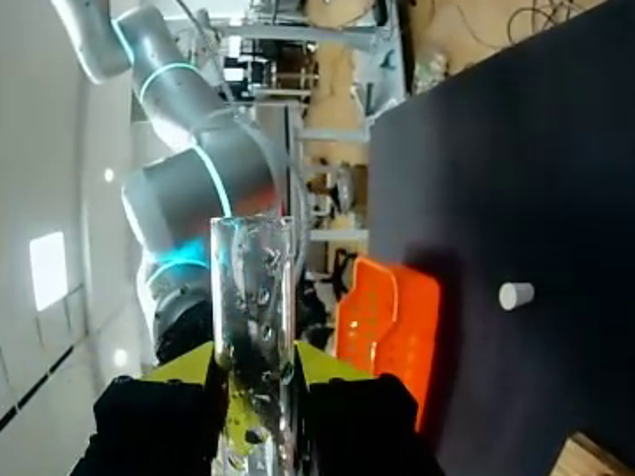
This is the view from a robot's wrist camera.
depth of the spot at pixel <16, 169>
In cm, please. Around 202.5 cm.
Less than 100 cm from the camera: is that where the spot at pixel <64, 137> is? Nope.
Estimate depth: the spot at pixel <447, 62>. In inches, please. Around 62.2 in.
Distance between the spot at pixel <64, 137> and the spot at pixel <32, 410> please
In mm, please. Around 2463 mm.
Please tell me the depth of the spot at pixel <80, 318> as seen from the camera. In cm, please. Around 320.6 cm.
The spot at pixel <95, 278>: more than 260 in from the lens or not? Nope.
